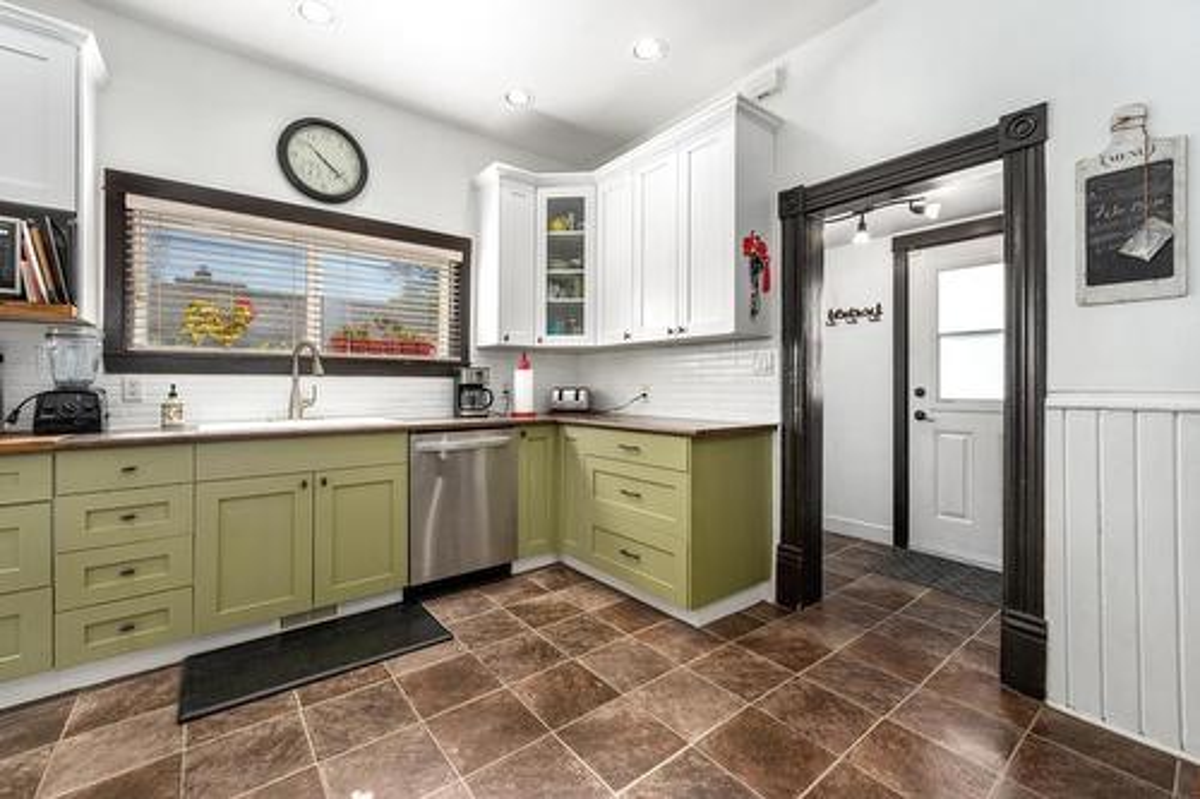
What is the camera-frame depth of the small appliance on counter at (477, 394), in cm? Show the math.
Edges: (474, 366), (474, 417)
Physical size across the line of sight ≈ 32.2 cm
Size in pixels = 417 - 366 = 51 px
Focal length ≈ 520 px
Distance = focal length * physical size / size in pixels = 520 * 32.2 / 51 = 328.3 cm
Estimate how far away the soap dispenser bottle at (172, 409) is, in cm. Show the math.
Edges: (173, 383), (172, 429)
Physical size across the line of sight ≈ 20.9 cm
Size in pixels = sqrt((173 - 172)^2 + (429 - 383)^2) = 46 px
Distance = focal length * physical size / size in pixels = 520 * 20.9 / 46 = 236.3 cm
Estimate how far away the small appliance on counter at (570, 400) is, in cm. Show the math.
Edges: (549, 399), (591, 399)
Physical size across the line of sight ≈ 29.8 cm
Size in pixels = 591 - 549 = 42 px
Distance = focal length * physical size / size in pixels = 520 * 29.8 / 42 = 369.0 cm
